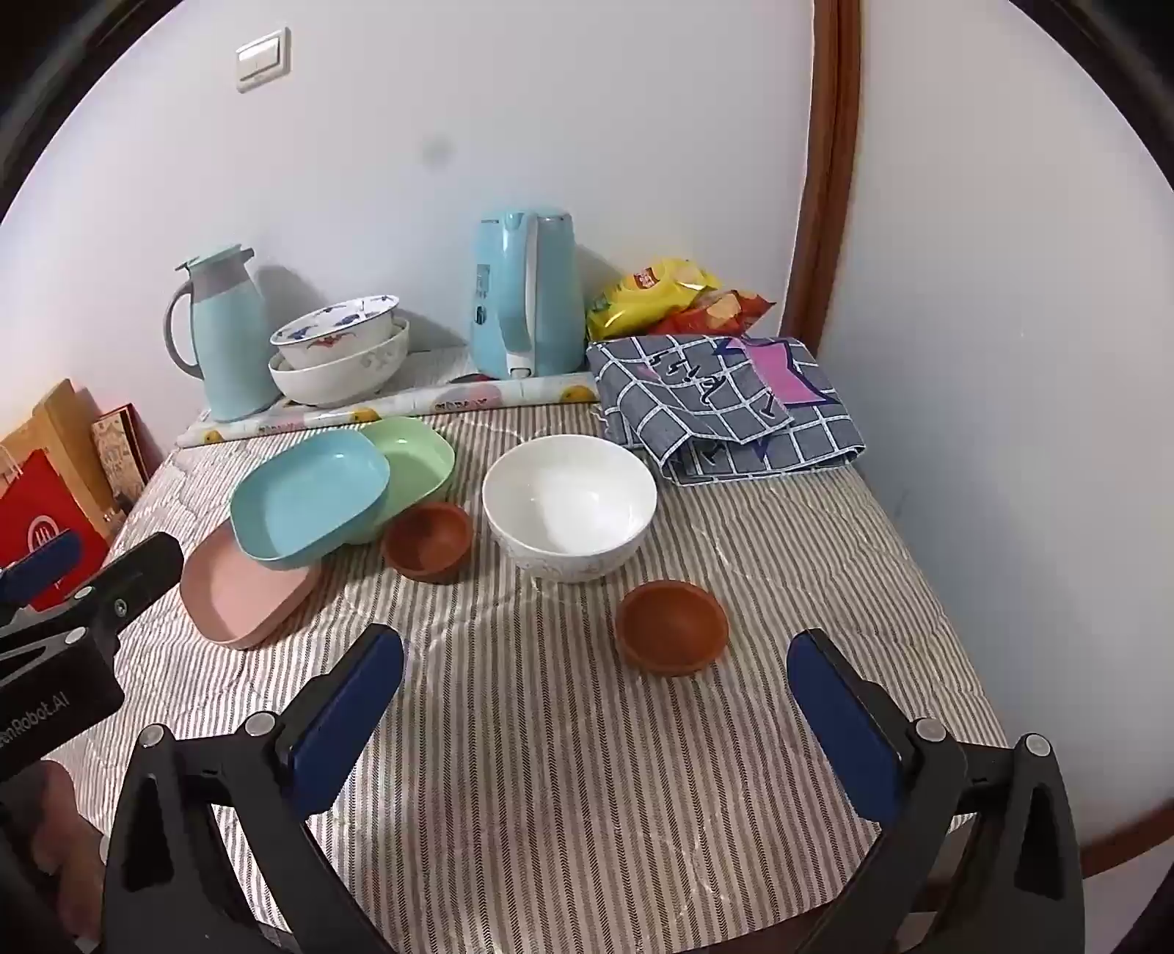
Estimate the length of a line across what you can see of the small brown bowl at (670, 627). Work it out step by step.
Real size ≈ 7.2 cm
Edge pixels: (615, 628), (728, 628)
Size in the image = 728 − 615 = 113 px
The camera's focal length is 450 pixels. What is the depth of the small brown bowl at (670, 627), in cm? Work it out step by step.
Depth = focal length × real size / size in the image = 450 × 7.2 / 113 = 28.7 cm
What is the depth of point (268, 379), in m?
0.495
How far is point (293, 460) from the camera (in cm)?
34.7
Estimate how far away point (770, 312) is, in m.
0.665
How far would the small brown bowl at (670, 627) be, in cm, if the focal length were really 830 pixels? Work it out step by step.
Depth = focal length × real size / size in the image = 830 × 7.2 / 113 = 52.9 cm
